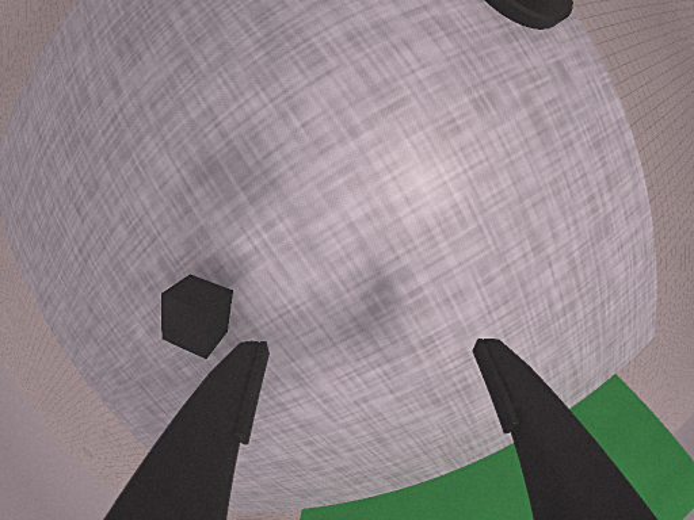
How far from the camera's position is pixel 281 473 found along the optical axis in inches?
10.90

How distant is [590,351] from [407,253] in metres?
0.23

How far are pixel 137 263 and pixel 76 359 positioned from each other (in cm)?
24.3

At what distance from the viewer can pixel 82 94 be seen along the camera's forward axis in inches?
6.15

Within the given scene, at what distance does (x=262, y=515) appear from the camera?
1.52 metres

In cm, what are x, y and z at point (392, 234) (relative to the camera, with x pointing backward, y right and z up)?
(-18.6, 3.0, 1.7)

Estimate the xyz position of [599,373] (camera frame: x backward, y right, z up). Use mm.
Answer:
(-219, 291, -130)

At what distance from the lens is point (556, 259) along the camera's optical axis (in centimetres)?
18.5

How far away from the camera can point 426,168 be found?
172mm

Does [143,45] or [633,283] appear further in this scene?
[633,283]

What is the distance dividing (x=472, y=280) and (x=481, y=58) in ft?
0.53

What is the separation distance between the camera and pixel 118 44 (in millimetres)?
143

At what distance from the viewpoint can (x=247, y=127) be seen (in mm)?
169

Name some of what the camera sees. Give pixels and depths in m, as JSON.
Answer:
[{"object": "cube", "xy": [195, 314], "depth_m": 0.167}]

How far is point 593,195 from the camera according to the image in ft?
0.55

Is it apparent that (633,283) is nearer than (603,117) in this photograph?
No

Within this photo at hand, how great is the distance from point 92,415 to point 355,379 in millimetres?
2527

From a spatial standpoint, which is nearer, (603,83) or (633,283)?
(603,83)
